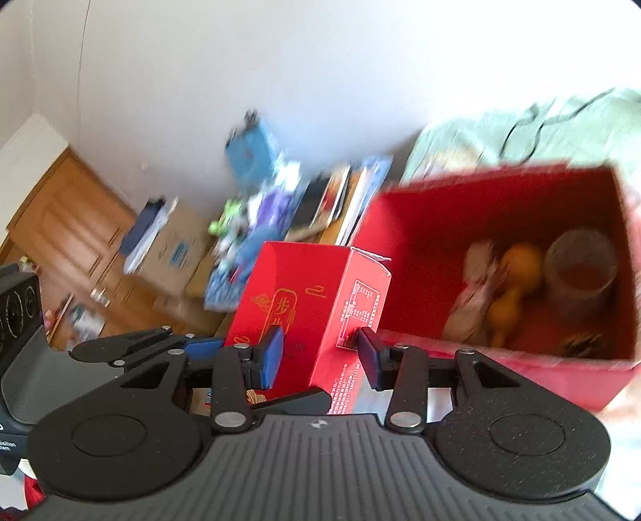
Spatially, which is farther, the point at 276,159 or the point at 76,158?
the point at 76,158

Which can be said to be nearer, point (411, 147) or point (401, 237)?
point (401, 237)

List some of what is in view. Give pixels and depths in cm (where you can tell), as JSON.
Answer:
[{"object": "open red box", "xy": [501, 209], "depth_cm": 27.2}, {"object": "small wrapped packet", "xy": [477, 281], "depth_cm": 29.6}, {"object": "yellow gourd", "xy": [517, 281], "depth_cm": 25.0}, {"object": "clear cup", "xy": [581, 269]}]

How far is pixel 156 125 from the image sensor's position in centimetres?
106.0

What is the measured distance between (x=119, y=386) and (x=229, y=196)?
1313mm

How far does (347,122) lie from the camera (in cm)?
74.2

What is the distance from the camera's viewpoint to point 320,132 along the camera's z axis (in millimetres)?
808

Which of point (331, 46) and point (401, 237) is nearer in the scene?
point (401, 237)

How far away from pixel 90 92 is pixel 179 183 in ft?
2.47

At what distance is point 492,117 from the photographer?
1.658ft

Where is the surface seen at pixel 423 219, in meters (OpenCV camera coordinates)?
(0.127, -0.048, 0.353)

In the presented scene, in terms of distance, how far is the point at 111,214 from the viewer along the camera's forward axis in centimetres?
204.4

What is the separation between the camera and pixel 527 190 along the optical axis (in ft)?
0.77

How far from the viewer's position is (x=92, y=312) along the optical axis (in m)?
1.92

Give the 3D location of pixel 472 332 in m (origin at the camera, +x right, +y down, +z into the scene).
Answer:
(0.151, 0.074, 0.262)

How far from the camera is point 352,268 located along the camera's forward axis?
131 millimetres

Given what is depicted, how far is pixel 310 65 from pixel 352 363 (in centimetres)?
72.2

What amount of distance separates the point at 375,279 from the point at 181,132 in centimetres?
119.8
